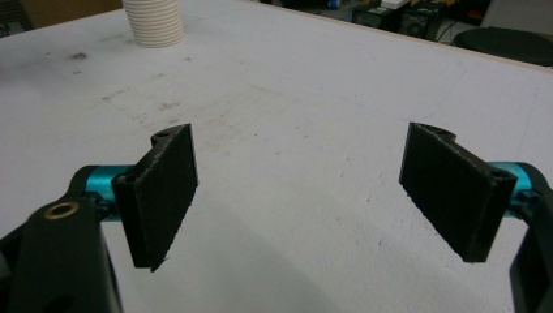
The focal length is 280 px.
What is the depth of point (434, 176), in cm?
9.3
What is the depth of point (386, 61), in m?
0.36
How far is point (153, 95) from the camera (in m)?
0.31
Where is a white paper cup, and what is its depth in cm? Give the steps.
Pixel: (153, 14)
Edges: (131, 23), (181, 23)
Size in pixels = 181 − 131 = 50 px
Real size ≈ 6.8 cm
Depth = focal length × real size / size in pixels = 280 × 6.8 / 50 = 38.1 cm
